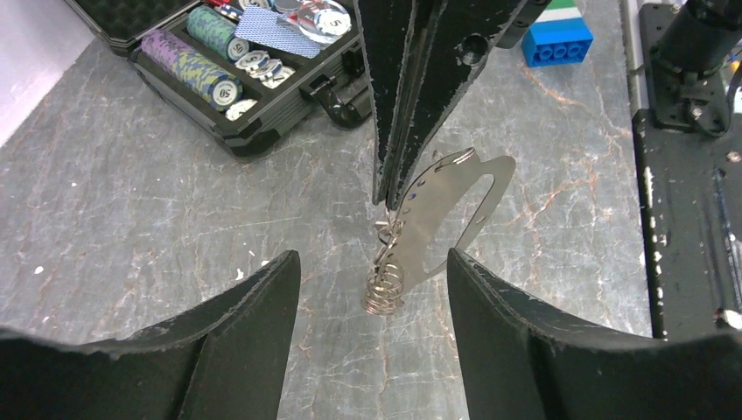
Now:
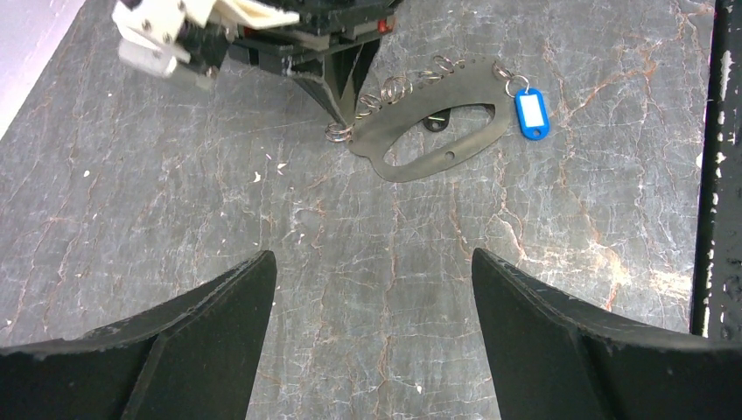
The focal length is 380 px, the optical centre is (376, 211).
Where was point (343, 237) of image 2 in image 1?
[332, 337]
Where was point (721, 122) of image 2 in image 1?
[653, 225]
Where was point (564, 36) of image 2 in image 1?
[521, 148]
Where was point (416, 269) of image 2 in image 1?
[407, 369]
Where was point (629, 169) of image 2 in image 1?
[588, 266]
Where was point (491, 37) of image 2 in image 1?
[459, 145]
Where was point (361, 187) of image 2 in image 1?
[348, 285]
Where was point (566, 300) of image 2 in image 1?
on the gripper
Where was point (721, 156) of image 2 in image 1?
[658, 255]
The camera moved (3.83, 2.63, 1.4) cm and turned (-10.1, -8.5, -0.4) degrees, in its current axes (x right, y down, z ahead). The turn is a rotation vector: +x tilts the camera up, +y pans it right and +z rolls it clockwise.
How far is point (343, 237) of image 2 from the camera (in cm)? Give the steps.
Same point in image 1: (332, 337)
Lens distortion: small
With the camera's turn undone = (332, 337) rotated by (10.1, 8.5, 0.4) degrees = (389, 265)
Parallax in x = 389 - 343 = 46 px
Pixels from centre = 389 - 376 = 13 px
Depth = (focal length * move right - pixels from centre * move ahead) / parallax = (380 * 3.83 - 13 * 1.4) / 46 = (1455.4 - 18.2) / 46 = 1437.2 / 46 = 31.2 cm
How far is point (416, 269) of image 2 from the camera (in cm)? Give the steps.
Same point in image 1: (407, 369)
Lens distortion: small
With the camera's turn undone = (407, 369) rotated by (10.1, 8.5, 0.4) degrees = (461, 298)
Parallax in x = 461 - 416 = 45 px
Pixels from centre = 461 - 376 = 85 px
Depth = (focal length * move right - pixels from centre * move ahead) / parallax = (380 * 3.83 - 85 * 1.4) / 45 = (1455.4 - 119) / 45 = 1336.4 / 45 = 29.7 cm
